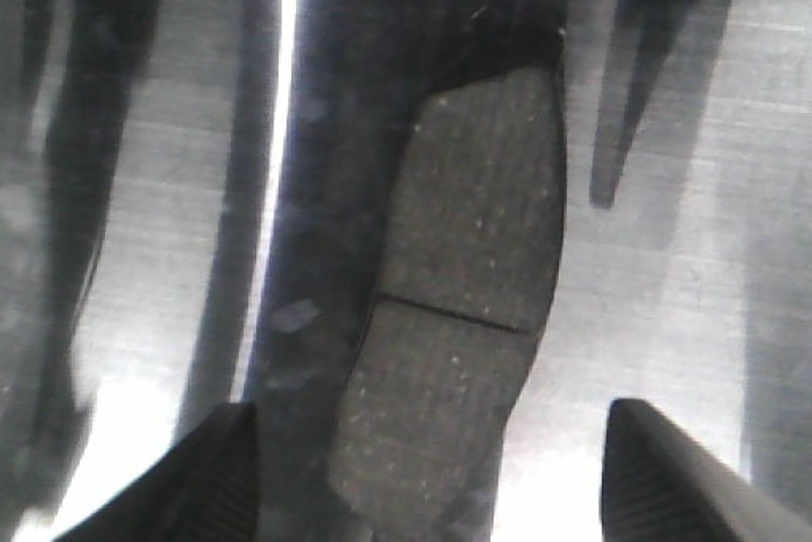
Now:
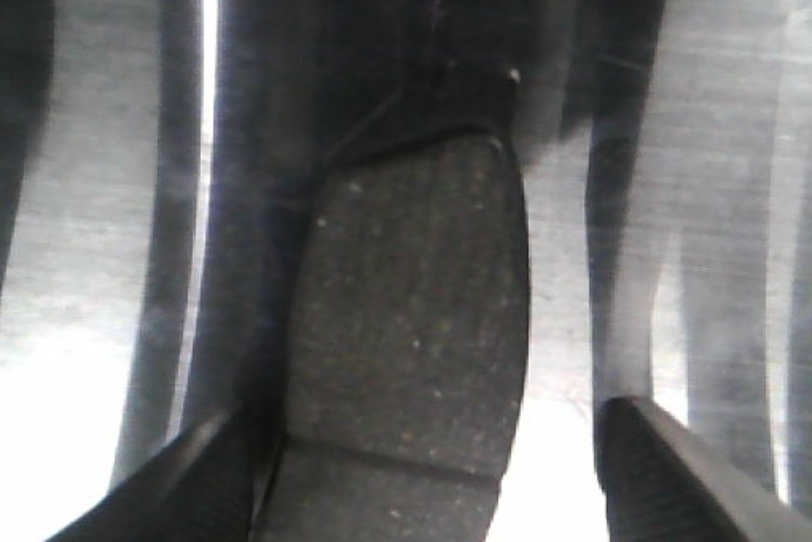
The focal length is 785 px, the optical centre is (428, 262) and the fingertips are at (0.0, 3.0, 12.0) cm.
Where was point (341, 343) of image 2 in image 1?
[424, 221]
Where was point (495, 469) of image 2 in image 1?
[532, 325]
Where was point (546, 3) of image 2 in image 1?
out of view
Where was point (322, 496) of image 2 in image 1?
[402, 344]
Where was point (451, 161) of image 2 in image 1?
[512, 84]
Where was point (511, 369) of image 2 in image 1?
[548, 245]
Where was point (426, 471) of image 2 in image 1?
[480, 326]
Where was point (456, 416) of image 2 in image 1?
[505, 282]
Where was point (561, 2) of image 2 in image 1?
out of view
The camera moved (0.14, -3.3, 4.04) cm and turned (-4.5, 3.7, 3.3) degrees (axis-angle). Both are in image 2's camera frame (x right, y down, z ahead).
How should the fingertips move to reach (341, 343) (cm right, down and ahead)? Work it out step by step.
Same point in image 1: (424, 221)
Lens distortion: small
With the camera's turn undone = (424, 221) rotated by (4.5, -3.7, -3.3) degrees = (369, 160)
Parallax in y = 160 - 343 = -183 px
Pixels from centre = 160 - 262 = -102 px
Depth = (focal length · move down - pixels from centre · move ahead) / parallax = (785 · (-3.3) - (-102) · 4.04) / (-183) = (-2590.5 - (-412.08)) / (-183) = -2178.42 / (-183) = 11.9 cm
Right of the camera = (x - centre x) · depth / focal length = (341 - 428) · 11.9 / 785 = -1.3 cm
Down from the camera = (y - centre y) · depth / focal length = (343 - 262) · 11.9 / 785 = 1.2 cm
Offset = (right, down, depth) - fingertips = (-1.3, 1.2, 11.9) - (0.0, 3.0, 12.0) = (-1.3, -1.8, -0.1) cm
Between the fingers? maybe
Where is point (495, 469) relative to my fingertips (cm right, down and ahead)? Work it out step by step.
Same point in image 1: (532, 325)
Lens distortion: small
With the camera's turn undone = (532, 325) rotated by (4.5, -3.7, -3.3) degrees = (482, 258)
Parallax in y = 258 - 469 = -211 px
Pixels from centre = 258 - 262 = -4 px
Depth = (focal length · move down - pixels from centre · move ahead) / parallax = (785 · (-3.3) - (-4) · 4.04) / (-211) = (-2590.5 - (-16.16)) / (-211) = -2574.34 / (-211) = 12.2 cm
Right of the camera = (x - centre x) · depth / focal length = (495 - 428) · 12.2 / 785 = 1.0 cm
Down from the camera = (y - centre y) · depth / focal length = (469 - 262) · 12.2 / 785 = 3.2 cm
Offset = (right, down, depth) - fingertips = (1.0, 3.2, 12.2) - (0.0, 3.0, 12.0) = (1.0, 0.2, 0.2) cm
Between the fingers? yes
